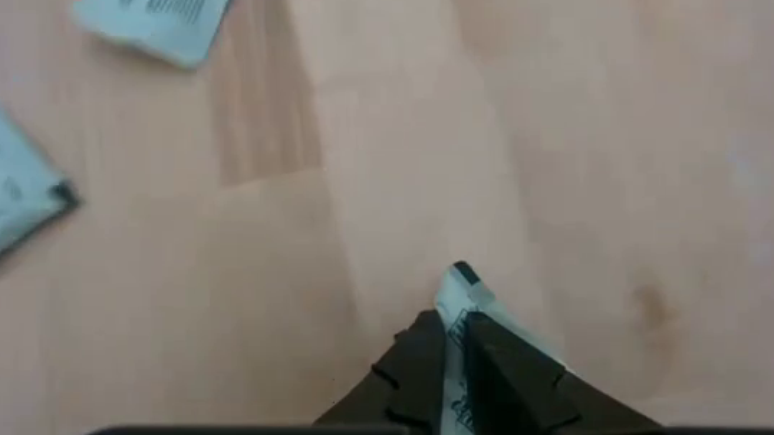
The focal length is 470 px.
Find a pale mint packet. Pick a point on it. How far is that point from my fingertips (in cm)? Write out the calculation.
Where the fingertips would meet: at (451, 330), depth ≈ 10.9 cm
Pale mint packet: at (162, 20), depth ≈ 12.5 cm
Ahead = object depth - fingertip depth = 12.5 - 10.9 = 1.6 cm
Right of the fingertips ≈ -7.7 cm
Down from the fingertips ≈ -8.1 cm
Distance = √(ahead² + right² + down²) = √(1.6² + (-7.7)² + (-8.1)²) = 11.3 cm
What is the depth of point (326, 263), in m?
0.116
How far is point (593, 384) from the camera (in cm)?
11.3
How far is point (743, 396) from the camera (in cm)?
11.2
